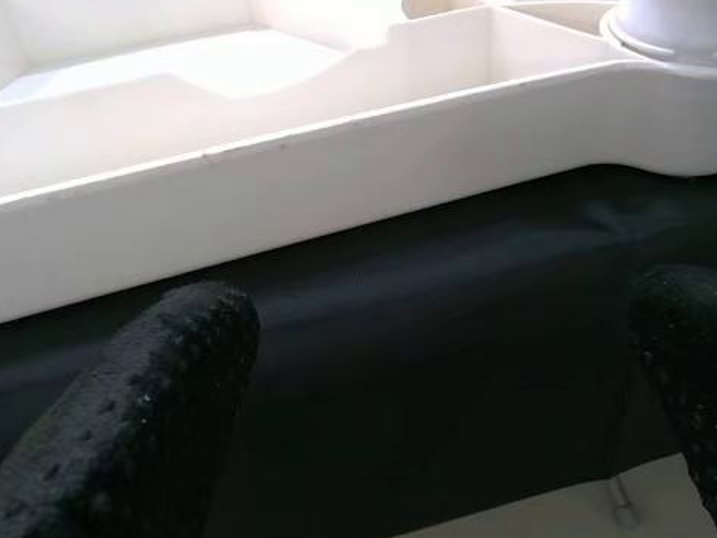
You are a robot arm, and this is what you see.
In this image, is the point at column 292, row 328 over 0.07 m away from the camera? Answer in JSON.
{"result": true}
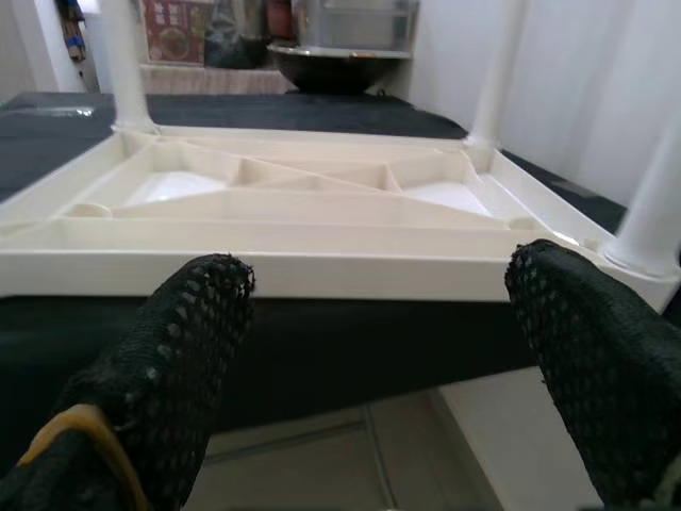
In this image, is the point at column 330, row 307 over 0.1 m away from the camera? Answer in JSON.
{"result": true}
